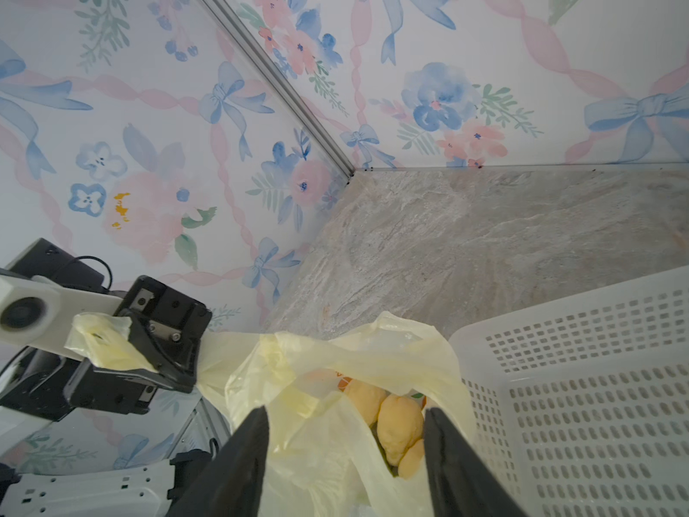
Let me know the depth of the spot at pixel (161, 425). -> 76.1 centimetres
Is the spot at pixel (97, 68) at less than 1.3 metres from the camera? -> yep
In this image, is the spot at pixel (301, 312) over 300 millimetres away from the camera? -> yep
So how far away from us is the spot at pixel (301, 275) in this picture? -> 80.3 centimetres
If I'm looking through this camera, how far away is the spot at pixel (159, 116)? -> 62.7 centimetres
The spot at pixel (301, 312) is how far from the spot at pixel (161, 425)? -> 46.3 centimetres
